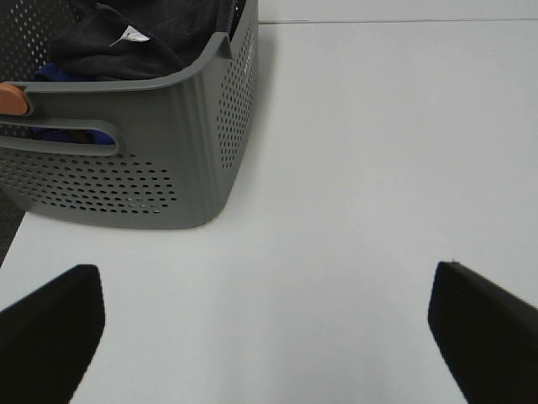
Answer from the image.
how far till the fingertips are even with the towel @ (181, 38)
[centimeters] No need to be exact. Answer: approx. 37 cm
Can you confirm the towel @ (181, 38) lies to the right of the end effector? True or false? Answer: false
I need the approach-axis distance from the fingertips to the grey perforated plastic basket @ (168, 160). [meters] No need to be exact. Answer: approx. 0.22 m
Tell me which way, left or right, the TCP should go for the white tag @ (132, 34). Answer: left
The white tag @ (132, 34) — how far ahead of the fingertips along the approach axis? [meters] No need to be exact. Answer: approx. 0.34 m
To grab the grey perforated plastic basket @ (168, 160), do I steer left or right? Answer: left
